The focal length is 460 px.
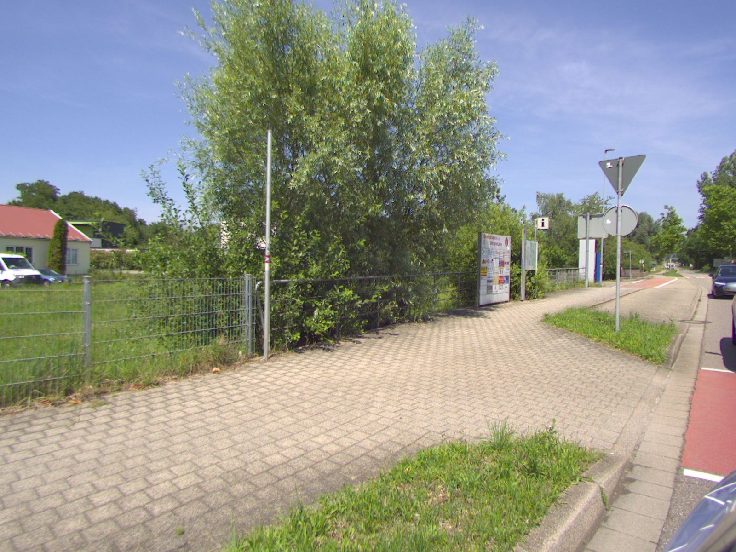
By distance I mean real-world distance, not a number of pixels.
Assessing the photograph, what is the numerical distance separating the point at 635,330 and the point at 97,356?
35.0ft

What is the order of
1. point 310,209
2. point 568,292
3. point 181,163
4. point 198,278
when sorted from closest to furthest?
point 181,163
point 198,278
point 310,209
point 568,292

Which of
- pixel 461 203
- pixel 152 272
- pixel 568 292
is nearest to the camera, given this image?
pixel 152 272

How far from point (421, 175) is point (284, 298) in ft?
17.9

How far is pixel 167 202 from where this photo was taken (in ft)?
25.9

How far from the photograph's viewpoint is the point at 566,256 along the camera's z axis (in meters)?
50.1

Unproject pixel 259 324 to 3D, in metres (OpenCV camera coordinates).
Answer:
(-1.75, 0.75, 7.30)

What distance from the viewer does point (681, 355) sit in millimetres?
7784

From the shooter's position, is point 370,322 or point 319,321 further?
point 370,322

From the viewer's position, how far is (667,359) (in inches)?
283

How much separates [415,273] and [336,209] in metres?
2.63

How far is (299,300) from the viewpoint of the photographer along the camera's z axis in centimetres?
660

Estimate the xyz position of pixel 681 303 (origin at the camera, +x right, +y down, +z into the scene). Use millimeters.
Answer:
(11271, 957, 16840)

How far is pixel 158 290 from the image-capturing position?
23.5ft

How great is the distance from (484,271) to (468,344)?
234 inches

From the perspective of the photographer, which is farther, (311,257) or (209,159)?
(311,257)

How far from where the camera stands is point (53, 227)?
4193 centimetres

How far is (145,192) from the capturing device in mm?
8001

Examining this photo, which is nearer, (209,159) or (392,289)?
(209,159)

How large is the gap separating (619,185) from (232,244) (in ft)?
24.5

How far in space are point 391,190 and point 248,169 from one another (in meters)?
3.31

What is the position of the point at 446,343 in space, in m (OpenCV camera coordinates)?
(1.31, 1.10, 7.73)

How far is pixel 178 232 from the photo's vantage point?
7.34 metres
